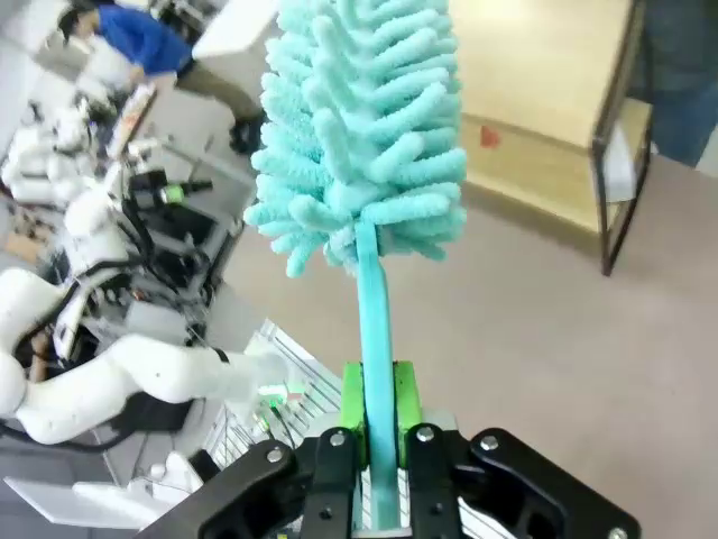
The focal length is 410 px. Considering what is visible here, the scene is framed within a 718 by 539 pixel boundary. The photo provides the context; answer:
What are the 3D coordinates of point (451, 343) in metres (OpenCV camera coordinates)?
(0.149, 0.106, 0.637)

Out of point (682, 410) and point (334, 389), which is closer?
point (682, 410)

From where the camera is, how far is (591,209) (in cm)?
41.0

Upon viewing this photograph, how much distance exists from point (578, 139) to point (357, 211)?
0.220 metres

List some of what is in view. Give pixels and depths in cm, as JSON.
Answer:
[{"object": "fluffy teal microfibre duster", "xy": [366, 146], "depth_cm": 14.4}]

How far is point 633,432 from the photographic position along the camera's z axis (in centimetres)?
44.4

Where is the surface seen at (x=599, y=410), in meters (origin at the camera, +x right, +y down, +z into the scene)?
(0.340, 0.188, 0.481)

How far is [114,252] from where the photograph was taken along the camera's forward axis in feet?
2.465

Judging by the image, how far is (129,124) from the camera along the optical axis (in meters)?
1.813

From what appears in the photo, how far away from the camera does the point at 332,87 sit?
13.5 cm

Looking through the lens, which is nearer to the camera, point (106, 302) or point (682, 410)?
point (682, 410)

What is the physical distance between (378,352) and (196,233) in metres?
2.535

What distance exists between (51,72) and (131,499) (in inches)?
237.75

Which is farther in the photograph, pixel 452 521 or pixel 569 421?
pixel 569 421

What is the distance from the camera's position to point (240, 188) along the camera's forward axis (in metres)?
2.613

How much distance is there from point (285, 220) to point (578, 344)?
0.519 m

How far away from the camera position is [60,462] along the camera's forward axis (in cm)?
275.7

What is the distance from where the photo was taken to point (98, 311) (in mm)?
2122
